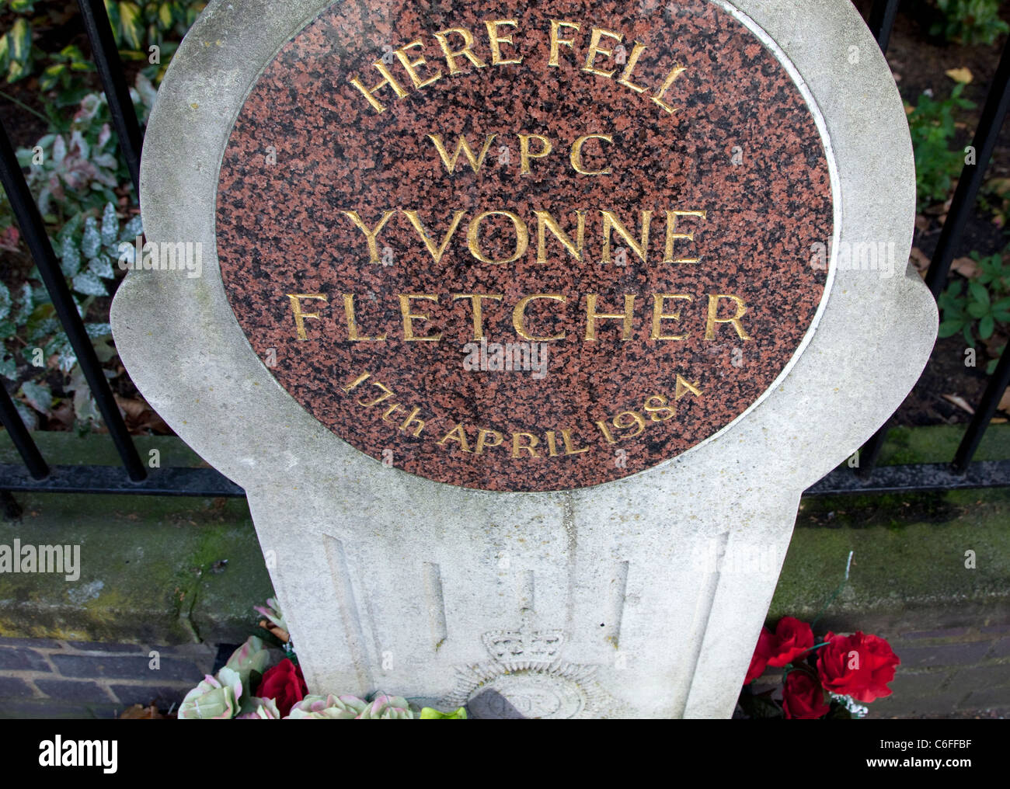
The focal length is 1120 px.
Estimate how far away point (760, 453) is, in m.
0.913
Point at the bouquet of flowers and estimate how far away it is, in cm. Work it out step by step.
Location: (283, 687)
Endpoints: (205, 677), (465, 715)
Size in the image = sqrt((465 - 205)^2 + (715 - 677)^2) = 263 px
Actual size: about 25.4 cm
Depth = focal length * actual size / size in the image = 1120 * 25.4 / 263 = 108.2 cm
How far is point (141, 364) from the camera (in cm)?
87.1
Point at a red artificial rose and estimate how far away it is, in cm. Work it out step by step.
Location: (857, 666)
Endpoints: (817, 657), (893, 674)
Size in the image = sqrt((893 - 817)^2 + (674 - 657)^2) = 78 px
Actual size: about 7.3 cm
Depth = focal length * actual size / size in the image = 1120 * 7.3 / 78 = 104.8 cm
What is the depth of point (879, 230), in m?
0.809
